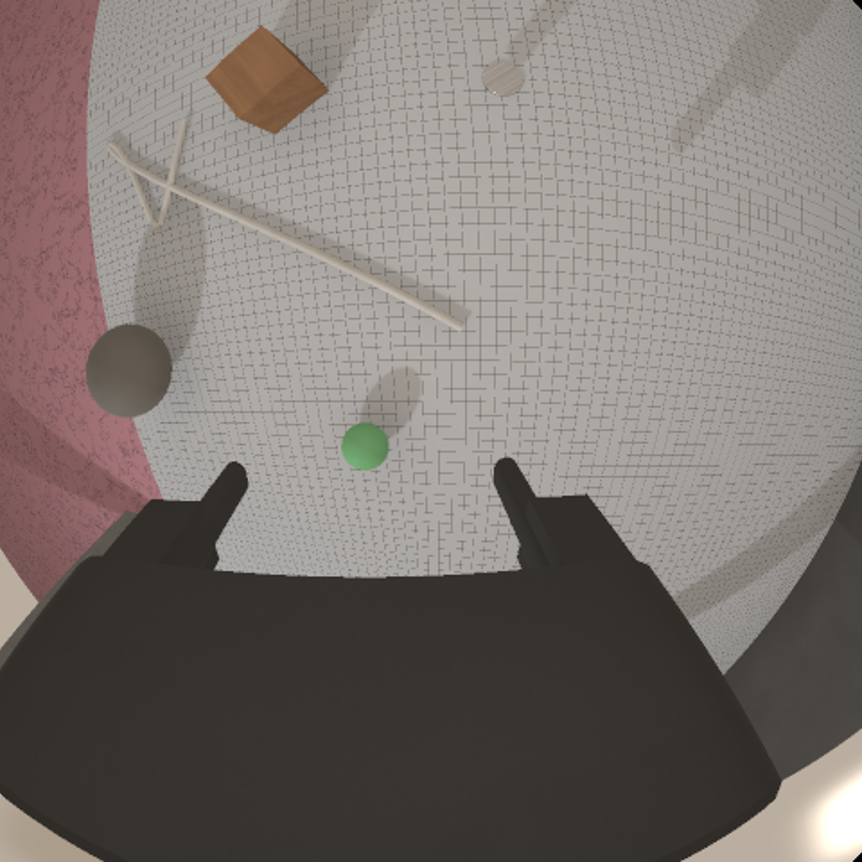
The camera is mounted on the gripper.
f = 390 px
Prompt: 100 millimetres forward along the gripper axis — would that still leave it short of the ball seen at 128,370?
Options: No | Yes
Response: No

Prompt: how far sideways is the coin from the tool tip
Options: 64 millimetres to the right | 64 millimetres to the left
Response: 64 millimetres to the right

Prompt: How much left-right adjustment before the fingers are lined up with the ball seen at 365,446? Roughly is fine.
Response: 7 millimetres to the left

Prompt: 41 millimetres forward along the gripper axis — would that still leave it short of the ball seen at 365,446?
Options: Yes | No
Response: Yes

